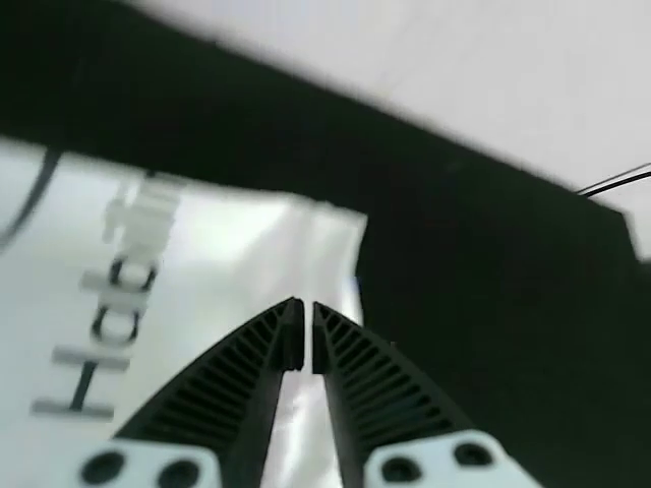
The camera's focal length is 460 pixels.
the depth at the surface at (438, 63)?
13.0 in.
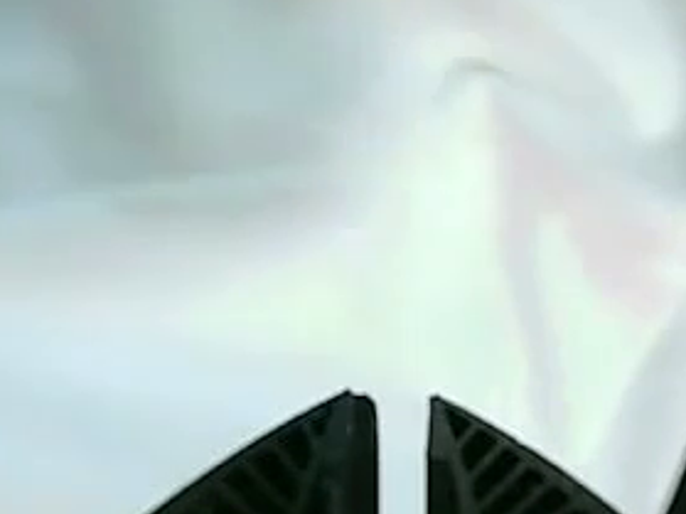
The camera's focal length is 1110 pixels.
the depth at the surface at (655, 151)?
7.3 in.
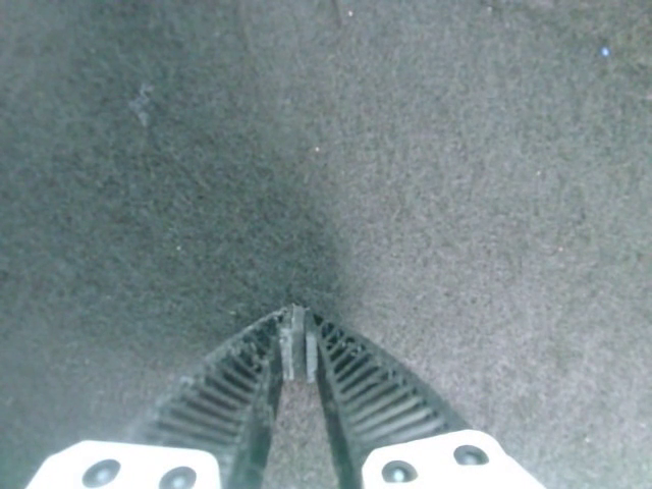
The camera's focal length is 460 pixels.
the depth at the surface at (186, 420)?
3.5 in.
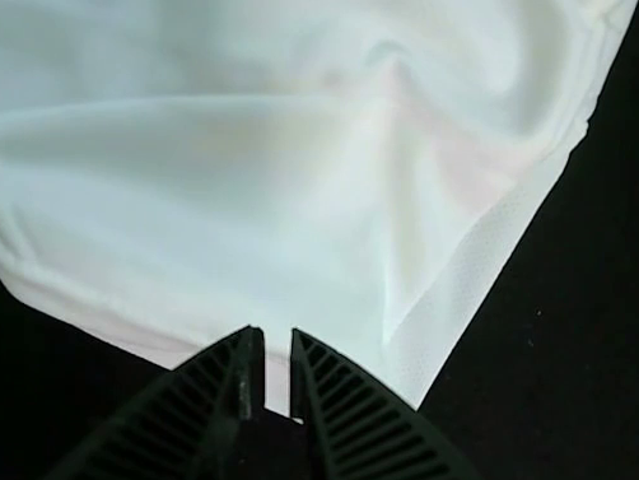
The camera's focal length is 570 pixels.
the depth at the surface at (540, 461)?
7.5 in.
